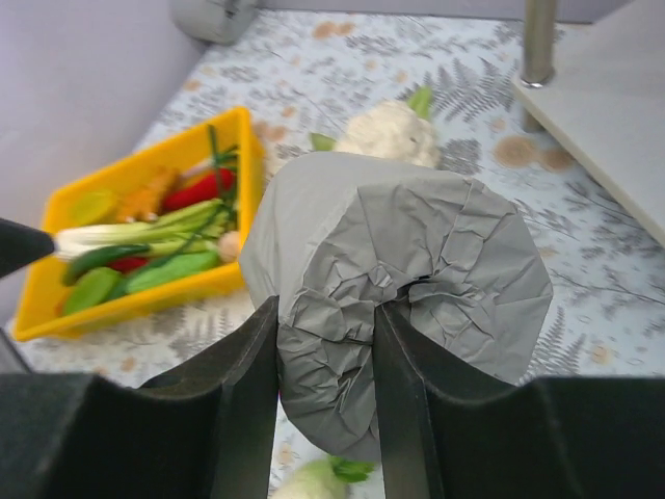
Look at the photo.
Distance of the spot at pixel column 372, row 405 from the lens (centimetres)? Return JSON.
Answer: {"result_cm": 13.6}
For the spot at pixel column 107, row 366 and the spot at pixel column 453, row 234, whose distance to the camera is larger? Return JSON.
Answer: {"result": "spot at pixel column 107, row 366"}
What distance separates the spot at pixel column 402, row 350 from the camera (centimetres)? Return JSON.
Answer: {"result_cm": 9.3}
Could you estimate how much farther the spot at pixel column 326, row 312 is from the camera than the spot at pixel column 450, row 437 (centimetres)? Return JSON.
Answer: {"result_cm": 6.9}
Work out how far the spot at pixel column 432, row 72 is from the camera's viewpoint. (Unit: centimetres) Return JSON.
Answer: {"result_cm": 51.4}
